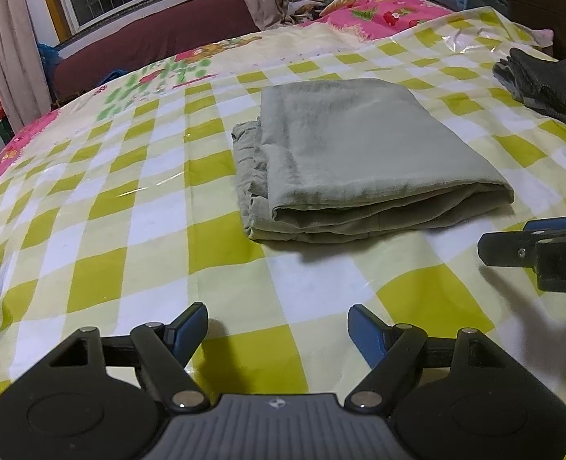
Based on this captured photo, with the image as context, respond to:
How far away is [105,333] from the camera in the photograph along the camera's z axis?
0.568 ft

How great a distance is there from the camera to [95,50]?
1589 mm

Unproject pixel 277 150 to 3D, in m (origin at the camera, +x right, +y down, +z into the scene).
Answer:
(-0.004, -0.064, 0.240)

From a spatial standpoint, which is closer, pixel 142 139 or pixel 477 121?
pixel 477 121

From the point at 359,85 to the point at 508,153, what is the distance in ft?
0.61

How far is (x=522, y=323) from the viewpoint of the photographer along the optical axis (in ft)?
0.44

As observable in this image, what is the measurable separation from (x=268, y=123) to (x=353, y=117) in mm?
85

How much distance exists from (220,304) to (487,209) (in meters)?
0.20

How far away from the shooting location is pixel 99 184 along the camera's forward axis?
1.093 feet

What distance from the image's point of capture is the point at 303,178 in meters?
0.20

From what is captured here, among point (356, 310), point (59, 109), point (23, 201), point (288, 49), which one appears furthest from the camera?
point (59, 109)

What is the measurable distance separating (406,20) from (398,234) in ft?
2.46

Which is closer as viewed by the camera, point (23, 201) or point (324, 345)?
point (324, 345)

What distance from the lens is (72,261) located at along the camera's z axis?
23.2 centimetres

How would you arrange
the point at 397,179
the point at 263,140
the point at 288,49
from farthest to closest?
the point at 288,49 → the point at 263,140 → the point at 397,179

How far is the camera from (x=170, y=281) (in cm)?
20.2

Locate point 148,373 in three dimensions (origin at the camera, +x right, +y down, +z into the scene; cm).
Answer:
(-3.5, 3.7, 6.7)

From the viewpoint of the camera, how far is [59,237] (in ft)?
0.86

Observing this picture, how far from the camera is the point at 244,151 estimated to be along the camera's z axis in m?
0.28

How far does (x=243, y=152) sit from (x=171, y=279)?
0.14m

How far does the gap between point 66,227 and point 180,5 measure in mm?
2115

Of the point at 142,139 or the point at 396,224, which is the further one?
the point at 142,139

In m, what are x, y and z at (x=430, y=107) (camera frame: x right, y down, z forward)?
(0.190, -0.158, 0.335)
